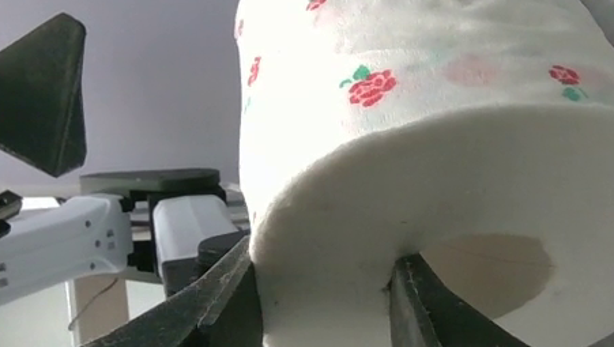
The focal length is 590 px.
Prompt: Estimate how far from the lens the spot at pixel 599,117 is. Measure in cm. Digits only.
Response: 10.2

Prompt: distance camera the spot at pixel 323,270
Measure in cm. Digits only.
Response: 12.8

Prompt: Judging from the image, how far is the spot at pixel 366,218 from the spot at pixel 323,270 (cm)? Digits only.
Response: 1.8

